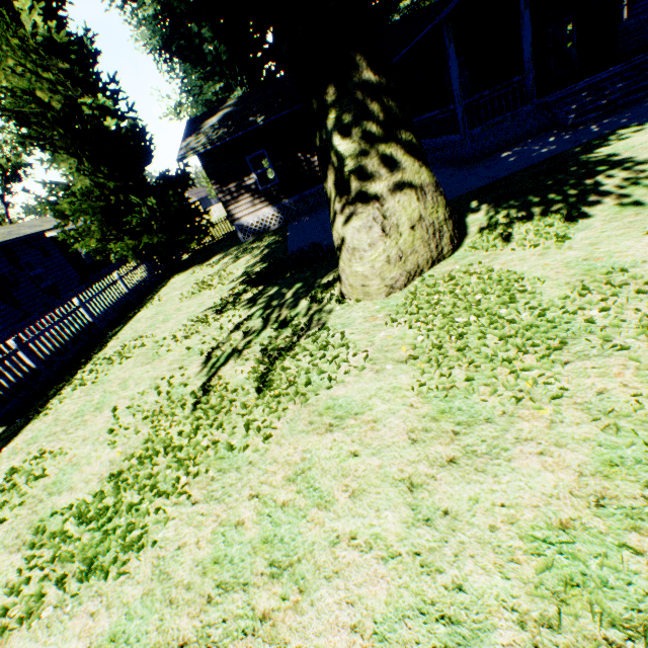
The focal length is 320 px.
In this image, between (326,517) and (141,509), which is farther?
(141,509)

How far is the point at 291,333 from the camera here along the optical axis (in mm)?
5938

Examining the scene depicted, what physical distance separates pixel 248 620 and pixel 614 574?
7.68ft

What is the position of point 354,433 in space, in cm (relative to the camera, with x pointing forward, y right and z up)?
(339, 32, -115)

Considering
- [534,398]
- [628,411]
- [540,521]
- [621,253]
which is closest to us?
[540,521]

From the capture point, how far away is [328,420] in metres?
3.70

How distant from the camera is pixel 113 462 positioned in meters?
4.64

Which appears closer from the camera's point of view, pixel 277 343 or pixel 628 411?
pixel 628 411

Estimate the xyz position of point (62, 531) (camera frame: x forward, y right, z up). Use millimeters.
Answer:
(3752, -3031, -2398)

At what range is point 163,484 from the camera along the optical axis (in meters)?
3.86

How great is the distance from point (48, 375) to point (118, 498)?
7.25m

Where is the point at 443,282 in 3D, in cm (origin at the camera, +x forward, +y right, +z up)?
(533, 197, 67)

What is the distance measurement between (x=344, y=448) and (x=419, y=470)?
792 millimetres

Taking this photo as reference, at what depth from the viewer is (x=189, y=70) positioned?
38.0 metres

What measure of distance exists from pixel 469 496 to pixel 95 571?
3505 mm

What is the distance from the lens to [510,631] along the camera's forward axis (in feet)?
5.88

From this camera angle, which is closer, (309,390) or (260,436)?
(260,436)

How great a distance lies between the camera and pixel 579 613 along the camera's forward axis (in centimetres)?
175

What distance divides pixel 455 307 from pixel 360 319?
148 cm

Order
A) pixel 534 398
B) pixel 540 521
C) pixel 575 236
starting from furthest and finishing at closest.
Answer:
pixel 575 236 > pixel 534 398 > pixel 540 521

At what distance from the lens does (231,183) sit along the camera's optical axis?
52.5 ft

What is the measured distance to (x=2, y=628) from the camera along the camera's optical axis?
2.98m

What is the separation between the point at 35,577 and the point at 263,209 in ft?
51.8
